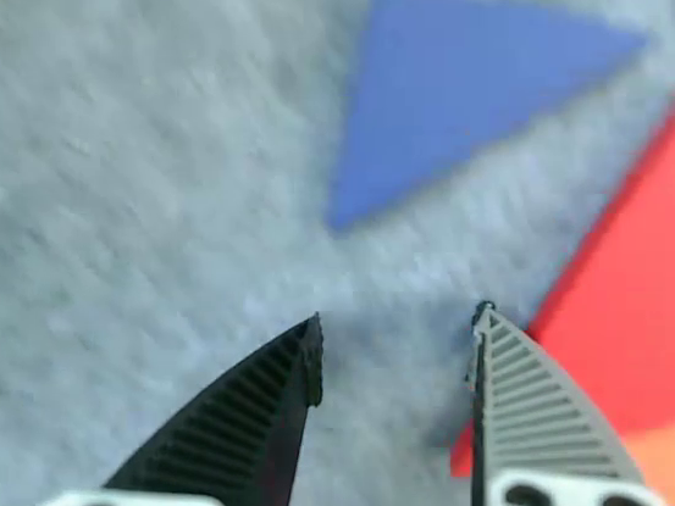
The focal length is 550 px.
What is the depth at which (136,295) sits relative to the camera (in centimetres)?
12.2

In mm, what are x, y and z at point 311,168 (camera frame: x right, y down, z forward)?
(-5, -16, 108)

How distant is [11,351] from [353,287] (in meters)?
0.082

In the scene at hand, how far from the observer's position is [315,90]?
0.102 m

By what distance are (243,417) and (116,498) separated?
0.081ft

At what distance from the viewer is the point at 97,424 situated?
0.137 meters

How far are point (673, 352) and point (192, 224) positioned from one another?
104mm

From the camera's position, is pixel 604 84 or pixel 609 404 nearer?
pixel 604 84

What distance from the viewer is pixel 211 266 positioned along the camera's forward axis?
11.7 centimetres

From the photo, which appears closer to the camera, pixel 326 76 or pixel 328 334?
pixel 326 76

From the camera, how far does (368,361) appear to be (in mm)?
123

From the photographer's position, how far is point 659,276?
10.8 centimetres

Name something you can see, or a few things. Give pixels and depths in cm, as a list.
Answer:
- red triangle (659, 289): 10.9 cm
- purple triangle (462, 70): 9.2 cm

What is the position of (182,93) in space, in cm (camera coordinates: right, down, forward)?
(-2.9, -3.0, 10.4)

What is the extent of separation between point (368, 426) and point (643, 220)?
74mm

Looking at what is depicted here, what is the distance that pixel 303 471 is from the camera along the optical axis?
13.7 cm

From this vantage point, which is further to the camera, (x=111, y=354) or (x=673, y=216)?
(x=111, y=354)

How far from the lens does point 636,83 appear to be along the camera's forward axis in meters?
0.097
